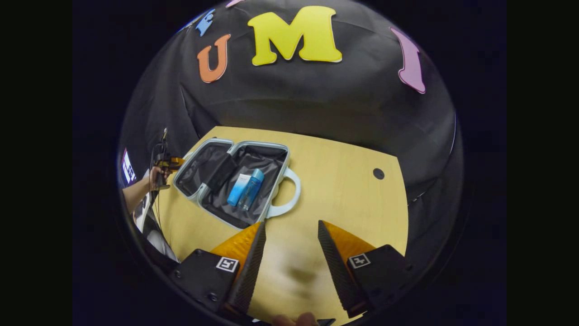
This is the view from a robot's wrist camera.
**Depth to the surface at column 203, row 263, please.**
About 2.6 inches

**I need the actual distance from the surface at column 189, row 242 to the surface at column 284, row 117, not the on-screen one.**
About 28.6 inches

**how far away is the surface at column 189, row 242 from the camera in this shot**
About 14.8 inches

